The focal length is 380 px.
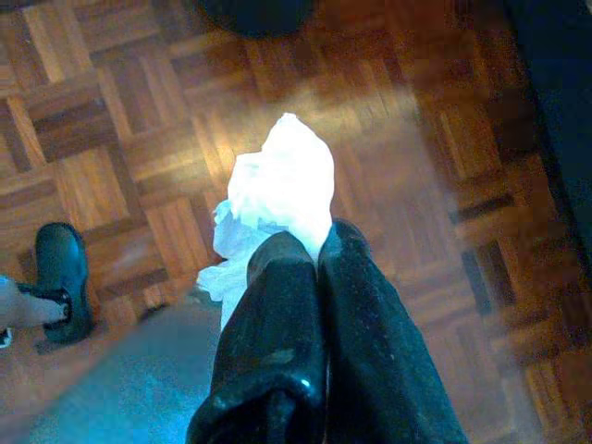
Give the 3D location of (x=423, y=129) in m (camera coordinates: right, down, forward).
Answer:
(0.241, -0.167, 0.710)

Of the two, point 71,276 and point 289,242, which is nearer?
point 289,242

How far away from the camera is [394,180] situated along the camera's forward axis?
2.354 feet

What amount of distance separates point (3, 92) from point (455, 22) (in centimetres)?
81.8

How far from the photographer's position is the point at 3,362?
0.69 metres

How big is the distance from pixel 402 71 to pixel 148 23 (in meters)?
0.46

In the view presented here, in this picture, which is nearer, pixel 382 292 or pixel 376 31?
pixel 382 292

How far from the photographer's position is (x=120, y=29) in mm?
636

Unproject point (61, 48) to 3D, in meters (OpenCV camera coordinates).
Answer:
(-0.403, -0.290, 0.638)

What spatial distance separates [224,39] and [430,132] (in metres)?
0.41

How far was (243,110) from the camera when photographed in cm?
66.2

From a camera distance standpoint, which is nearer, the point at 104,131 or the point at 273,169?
the point at 273,169

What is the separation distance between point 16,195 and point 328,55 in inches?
24.15

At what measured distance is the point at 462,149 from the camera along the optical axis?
28.13 inches

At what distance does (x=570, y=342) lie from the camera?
737mm

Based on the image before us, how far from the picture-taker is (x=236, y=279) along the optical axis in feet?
0.29

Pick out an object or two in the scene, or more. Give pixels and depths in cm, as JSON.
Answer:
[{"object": "crumpled white tissue", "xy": [277, 199], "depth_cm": 7.6}, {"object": "wooden parquet floor", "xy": [111, 139], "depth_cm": 65.9}]

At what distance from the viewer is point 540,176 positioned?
0.72 meters
